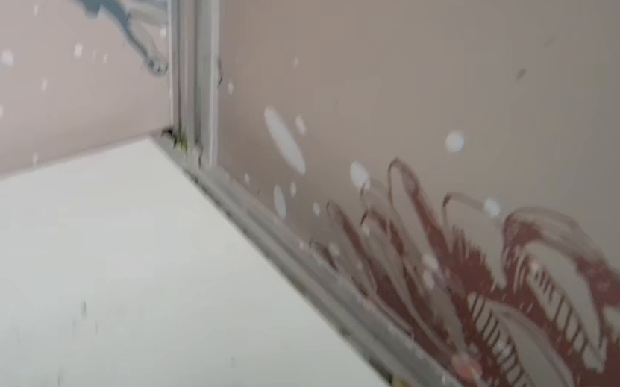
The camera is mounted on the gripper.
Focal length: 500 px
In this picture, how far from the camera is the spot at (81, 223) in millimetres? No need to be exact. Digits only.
379
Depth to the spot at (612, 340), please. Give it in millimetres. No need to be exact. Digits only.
290
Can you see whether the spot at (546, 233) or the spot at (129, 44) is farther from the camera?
spot at (129, 44)
